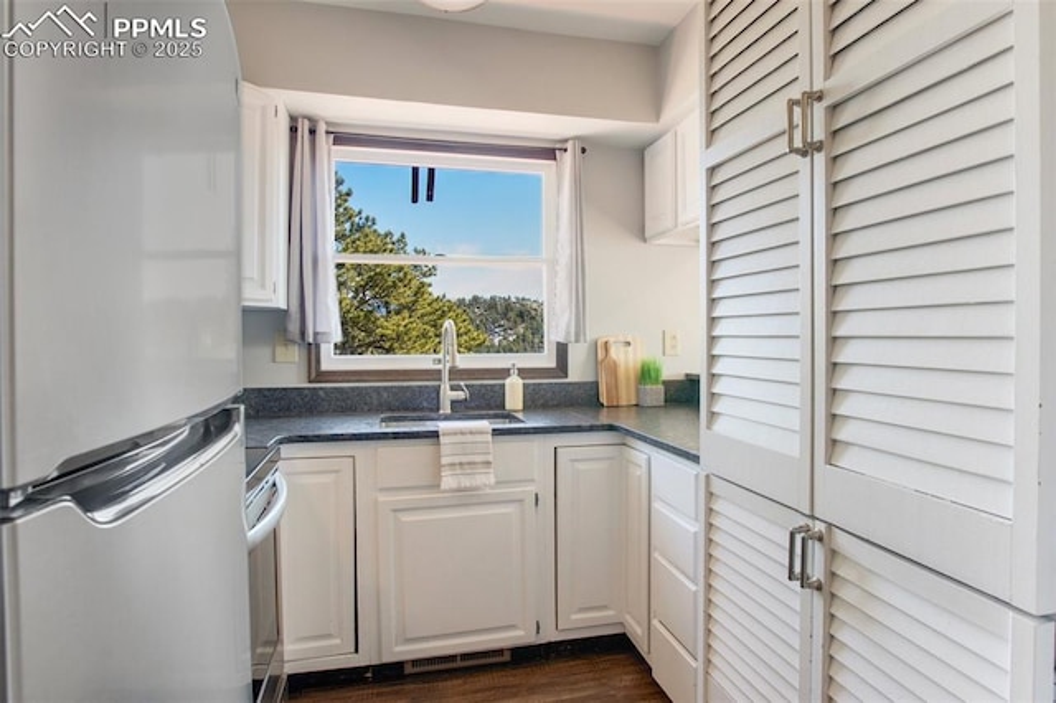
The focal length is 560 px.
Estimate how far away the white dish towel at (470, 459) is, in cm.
197.6
